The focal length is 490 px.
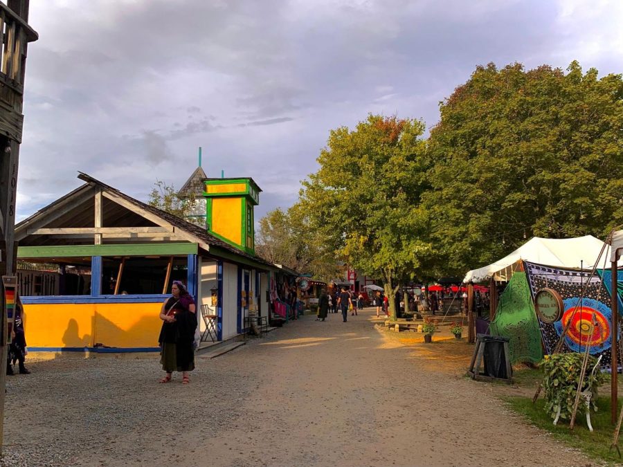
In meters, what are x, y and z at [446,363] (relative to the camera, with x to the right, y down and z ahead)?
(3.07, 2.95, 11.20)

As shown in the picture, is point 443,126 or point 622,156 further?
point 443,126

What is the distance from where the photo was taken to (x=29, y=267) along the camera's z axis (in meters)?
17.0

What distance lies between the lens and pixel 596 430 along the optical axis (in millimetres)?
5703

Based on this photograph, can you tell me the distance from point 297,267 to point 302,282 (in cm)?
789

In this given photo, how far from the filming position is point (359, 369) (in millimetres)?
10195

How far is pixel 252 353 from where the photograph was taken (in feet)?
42.4

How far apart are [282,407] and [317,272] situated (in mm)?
42571

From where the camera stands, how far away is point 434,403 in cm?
710

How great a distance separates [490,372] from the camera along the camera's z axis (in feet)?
29.3

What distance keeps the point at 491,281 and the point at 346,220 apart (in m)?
9.16

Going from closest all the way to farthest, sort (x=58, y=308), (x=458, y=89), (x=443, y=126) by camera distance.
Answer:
(x=58, y=308) < (x=443, y=126) < (x=458, y=89)

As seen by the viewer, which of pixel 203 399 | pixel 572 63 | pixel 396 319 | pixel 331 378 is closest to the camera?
pixel 203 399

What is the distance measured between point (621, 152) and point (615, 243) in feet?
28.4

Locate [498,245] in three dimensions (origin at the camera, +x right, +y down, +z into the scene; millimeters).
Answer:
(6129, 387, 16250)

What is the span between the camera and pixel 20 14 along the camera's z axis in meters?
4.96

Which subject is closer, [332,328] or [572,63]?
[572,63]

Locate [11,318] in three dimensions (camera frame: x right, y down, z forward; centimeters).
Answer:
(-287, 82, 474)

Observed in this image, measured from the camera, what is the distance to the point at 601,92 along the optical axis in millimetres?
14258

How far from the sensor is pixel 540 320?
10273 millimetres

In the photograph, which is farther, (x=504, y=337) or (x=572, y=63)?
(x=572, y=63)

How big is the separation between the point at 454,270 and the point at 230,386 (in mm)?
16092

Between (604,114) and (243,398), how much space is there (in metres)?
12.6
